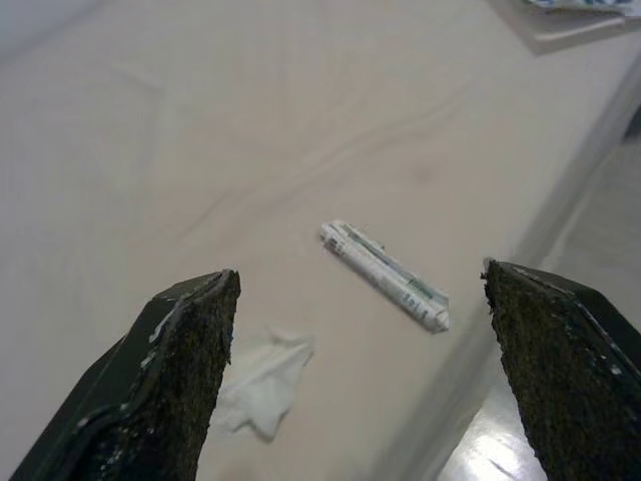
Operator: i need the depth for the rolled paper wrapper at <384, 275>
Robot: 14.9 inches
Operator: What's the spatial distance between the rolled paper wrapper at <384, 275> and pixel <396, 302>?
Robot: 1.1 inches
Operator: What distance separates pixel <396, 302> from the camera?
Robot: 14.5 inches
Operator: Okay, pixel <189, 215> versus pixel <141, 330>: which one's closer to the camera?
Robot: pixel <141, 330>
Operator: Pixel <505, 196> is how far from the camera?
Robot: 16.6 inches
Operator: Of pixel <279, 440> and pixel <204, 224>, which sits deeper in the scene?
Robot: pixel <204, 224>
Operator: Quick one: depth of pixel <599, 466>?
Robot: 2.5 inches
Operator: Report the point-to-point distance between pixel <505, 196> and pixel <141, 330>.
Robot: 16.4 inches
